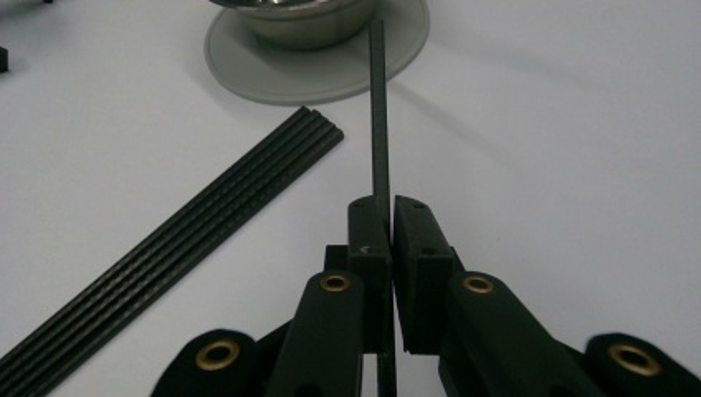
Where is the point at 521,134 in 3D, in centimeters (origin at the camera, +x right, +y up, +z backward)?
(9.1, 3.3, -18.9)

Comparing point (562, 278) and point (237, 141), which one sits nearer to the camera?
point (562, 278)

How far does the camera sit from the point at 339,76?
0.222 metres

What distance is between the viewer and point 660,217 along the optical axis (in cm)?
15.7

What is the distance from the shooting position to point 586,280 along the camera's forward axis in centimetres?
14.6

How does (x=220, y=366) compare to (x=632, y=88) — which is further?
(x=632, y=88)

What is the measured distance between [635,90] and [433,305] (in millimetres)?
204

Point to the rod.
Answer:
(379, 116)

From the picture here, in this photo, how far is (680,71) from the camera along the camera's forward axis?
0.658 feet

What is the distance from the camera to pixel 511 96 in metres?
0.204

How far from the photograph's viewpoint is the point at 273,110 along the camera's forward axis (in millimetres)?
219

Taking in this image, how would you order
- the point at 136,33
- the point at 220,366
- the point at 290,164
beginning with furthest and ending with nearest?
the point at 136,33 → the point at 290,164 → the point at 220,366

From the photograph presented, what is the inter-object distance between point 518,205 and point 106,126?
245mm

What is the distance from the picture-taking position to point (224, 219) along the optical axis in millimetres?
176

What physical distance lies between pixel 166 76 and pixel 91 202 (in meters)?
0.102

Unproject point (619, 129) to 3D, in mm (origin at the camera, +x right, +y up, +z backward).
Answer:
(139, 35, -184)

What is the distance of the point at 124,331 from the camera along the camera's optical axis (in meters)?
0.156

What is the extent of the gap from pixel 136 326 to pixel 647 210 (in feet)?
0.761
